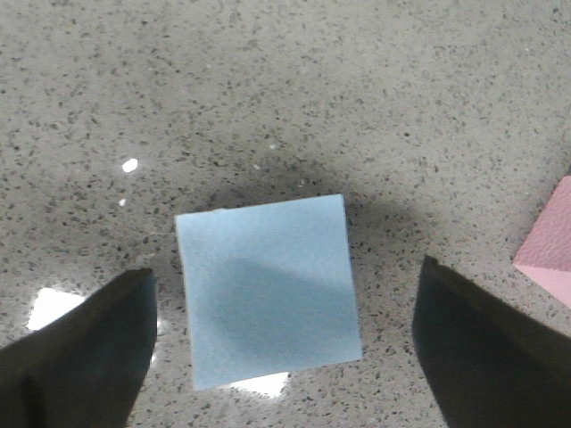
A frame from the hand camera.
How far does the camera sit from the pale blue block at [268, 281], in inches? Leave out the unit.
6.0
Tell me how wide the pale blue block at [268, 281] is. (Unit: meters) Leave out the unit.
0.058
